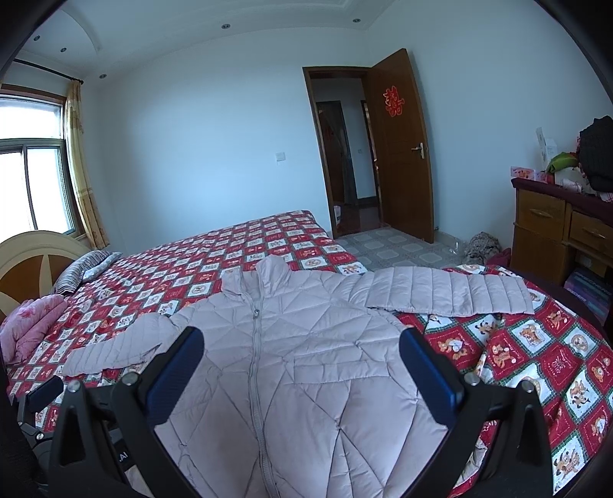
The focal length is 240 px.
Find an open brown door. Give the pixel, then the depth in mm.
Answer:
(398, 145), 2127 mm

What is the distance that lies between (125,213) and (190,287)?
2.130 meters

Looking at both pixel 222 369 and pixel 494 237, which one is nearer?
pixel 222 369

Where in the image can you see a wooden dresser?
[555, 229]

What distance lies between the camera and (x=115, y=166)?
1.833 meters

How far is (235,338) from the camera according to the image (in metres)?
0.432

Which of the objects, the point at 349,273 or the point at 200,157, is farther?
the point at 200,157

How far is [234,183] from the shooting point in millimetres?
2262

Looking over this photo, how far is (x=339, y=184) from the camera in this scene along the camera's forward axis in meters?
4.035

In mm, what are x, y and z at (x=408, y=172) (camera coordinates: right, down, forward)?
(1120, -914, 2137)

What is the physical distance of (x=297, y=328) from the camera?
42.9cm

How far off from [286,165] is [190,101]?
4.245 feet

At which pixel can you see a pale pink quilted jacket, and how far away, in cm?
(306, 367), 30.3 cm

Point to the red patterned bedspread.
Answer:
(536, 367)

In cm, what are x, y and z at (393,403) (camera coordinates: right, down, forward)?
(10.6, 16.3, 21.7)

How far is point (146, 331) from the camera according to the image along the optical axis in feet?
1.500

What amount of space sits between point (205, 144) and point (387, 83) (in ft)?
6.595

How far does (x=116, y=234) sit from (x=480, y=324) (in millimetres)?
2919

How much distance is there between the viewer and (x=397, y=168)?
2.295 meters

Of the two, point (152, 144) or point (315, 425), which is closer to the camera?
point (315, 425)

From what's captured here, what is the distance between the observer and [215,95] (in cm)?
187.7
